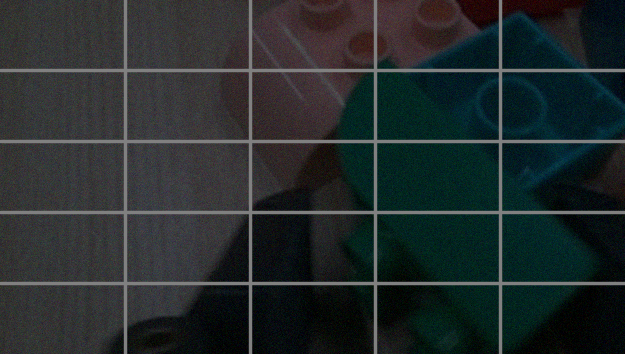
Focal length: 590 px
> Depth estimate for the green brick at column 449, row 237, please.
0.081 m
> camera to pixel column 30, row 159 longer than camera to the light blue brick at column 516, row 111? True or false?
true
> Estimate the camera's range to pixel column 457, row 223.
0.081 m
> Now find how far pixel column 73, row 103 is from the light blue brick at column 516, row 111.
0.097 m
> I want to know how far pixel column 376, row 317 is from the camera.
0.103 m
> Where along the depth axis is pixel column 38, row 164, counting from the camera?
0.131 m
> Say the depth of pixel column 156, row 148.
0.131 m
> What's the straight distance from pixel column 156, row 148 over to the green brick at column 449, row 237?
0.074 m
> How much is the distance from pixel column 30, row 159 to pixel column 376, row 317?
0.082 m
